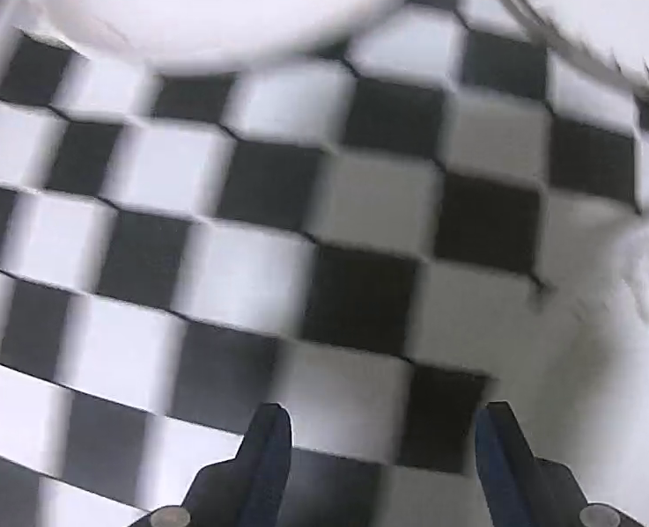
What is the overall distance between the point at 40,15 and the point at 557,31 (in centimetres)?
28.2

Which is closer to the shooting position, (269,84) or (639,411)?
(639,411)

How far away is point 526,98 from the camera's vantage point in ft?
0.773

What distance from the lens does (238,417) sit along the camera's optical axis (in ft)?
0.702

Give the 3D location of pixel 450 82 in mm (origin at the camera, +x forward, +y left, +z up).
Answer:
(239, -58, 85)

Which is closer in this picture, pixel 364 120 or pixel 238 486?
pixel 238 486

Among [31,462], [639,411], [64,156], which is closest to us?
[639,411]

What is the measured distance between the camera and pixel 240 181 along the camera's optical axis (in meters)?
0.235

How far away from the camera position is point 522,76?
0.238m

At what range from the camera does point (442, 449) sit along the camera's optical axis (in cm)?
20.6

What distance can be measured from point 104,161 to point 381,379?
16.2cm

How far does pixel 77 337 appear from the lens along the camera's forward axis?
22.5 centimetres

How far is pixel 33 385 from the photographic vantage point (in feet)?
0.726

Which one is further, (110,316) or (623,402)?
(110,316)

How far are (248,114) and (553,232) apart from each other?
14.7cm

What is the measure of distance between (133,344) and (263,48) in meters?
0.149

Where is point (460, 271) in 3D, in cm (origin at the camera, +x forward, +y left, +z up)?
(22.1, -5.7, -0.3)

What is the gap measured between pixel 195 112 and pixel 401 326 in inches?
5.37

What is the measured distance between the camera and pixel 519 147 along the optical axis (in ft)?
0.757

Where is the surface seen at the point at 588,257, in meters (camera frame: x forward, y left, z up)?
(0.217, -0.115, 0.003)

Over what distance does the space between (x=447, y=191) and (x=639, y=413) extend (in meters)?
0.125

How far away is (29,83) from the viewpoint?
0.826ft

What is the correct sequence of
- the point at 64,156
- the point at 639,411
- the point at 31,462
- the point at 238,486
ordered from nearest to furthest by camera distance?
the point at 238,486
the point at 639,411
the point at 31,462
the point at 64,156
